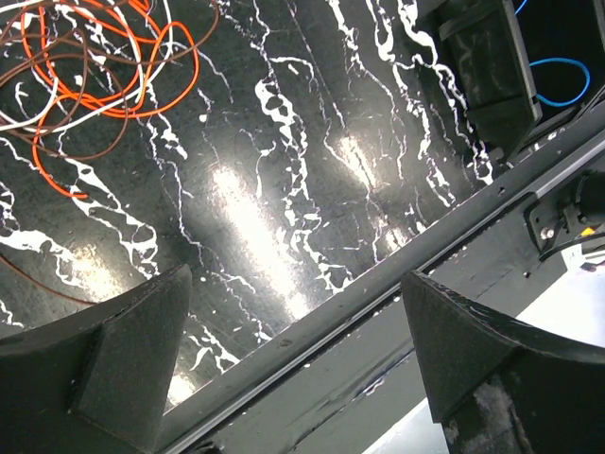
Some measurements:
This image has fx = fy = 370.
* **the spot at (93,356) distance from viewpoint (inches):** 3.0
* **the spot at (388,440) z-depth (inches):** 15.3
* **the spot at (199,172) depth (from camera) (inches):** 11.9
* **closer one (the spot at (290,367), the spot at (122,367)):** spot at (122,367)
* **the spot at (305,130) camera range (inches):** 13.1
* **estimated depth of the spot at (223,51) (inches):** 11.8
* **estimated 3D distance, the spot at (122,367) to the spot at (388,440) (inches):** 14.9
